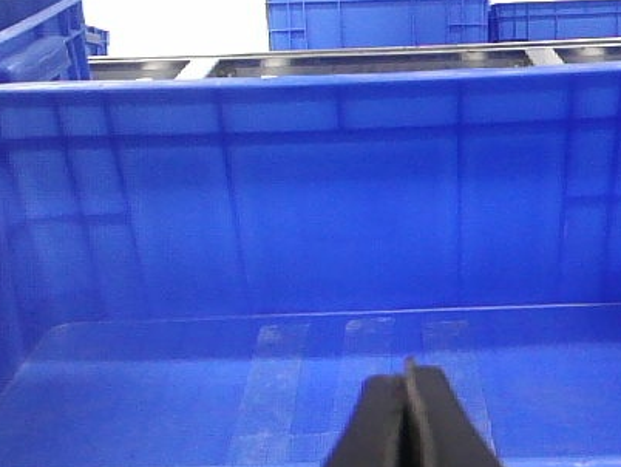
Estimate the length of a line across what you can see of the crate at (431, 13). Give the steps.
Physical span ≈ 33.8 cm
Edge pixels: (267, 19), (486, 11)
Span in the image = √((486 − 267)² + (19 − 11)²) = 219 px
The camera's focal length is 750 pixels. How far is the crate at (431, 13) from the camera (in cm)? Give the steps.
Distance from the camera = focal length × physical span ÷ span in the image = 750 × 33.8 ÷ 219 = 115.8 cm
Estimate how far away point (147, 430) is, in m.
0.393
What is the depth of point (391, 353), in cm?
44.3
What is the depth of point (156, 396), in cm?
41.7
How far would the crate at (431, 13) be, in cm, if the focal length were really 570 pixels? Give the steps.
Distance from the camera = focal length × physical span ÷ span in the image = 570 × 33.8 ÷ 219 = 88.0 cm
